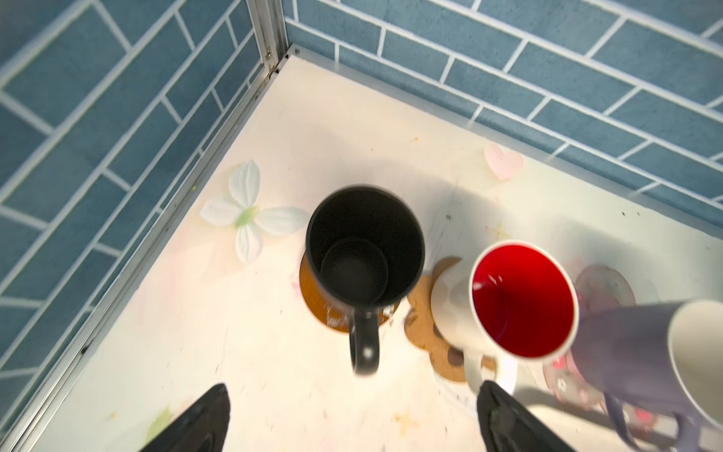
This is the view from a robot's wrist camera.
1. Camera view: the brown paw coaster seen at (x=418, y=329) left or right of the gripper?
Hmm, right.
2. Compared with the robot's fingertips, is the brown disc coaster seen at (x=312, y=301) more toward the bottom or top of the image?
The brown disc coaster seen at (x=312, y=301) is nearer the top of the image than the robot's fingertips.
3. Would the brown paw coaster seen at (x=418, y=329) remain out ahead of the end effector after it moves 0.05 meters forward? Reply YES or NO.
YES.
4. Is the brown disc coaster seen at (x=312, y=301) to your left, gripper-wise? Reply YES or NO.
YES.
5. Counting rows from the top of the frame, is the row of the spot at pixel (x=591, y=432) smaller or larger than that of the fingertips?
The row number is larger for the spot at pixel (x=591, y=432).
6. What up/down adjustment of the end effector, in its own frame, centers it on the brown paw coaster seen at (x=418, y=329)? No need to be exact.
It's 10 centimeters down.
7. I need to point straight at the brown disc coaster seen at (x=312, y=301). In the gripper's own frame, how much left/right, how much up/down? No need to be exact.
Go 4 centimeters left and 8 centimeters down.
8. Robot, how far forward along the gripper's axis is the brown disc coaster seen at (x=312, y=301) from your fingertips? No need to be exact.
That'd be 15 centimeters.
